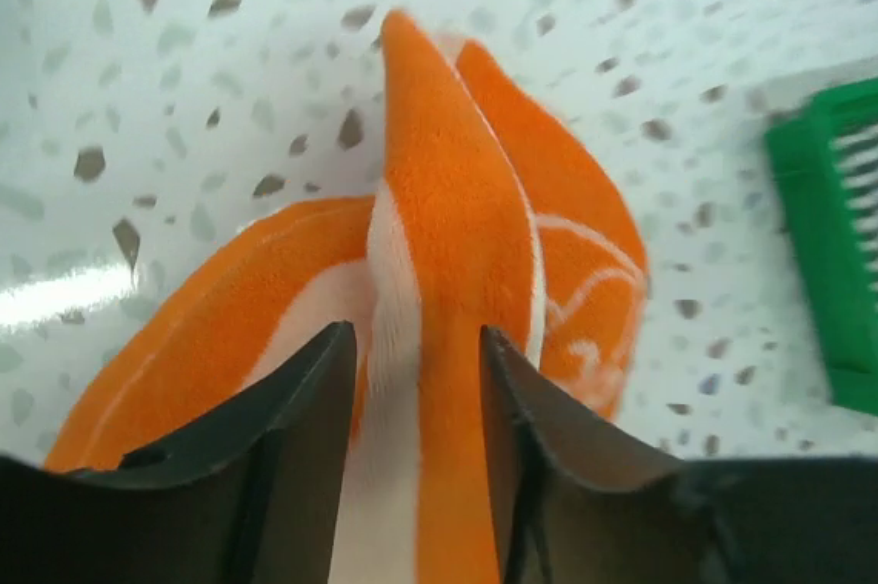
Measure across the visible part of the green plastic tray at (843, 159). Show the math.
Physical span ≈ 23.4 cm
Edges: (848, 85), (848, 408)
Apparent span = 408 - 85 = 323 px
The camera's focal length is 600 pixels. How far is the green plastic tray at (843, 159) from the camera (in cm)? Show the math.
Depth = focal length * physical span / apparent span = 600 * 23.4 / 323 = 43.5 cm
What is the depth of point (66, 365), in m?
0.301
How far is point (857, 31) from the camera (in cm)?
49.9
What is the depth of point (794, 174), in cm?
42.9
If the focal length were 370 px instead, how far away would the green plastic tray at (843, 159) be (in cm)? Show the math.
Depth = focal length * physical span / apparent span = 370 * 23.4 / 323 = 26.8 cm
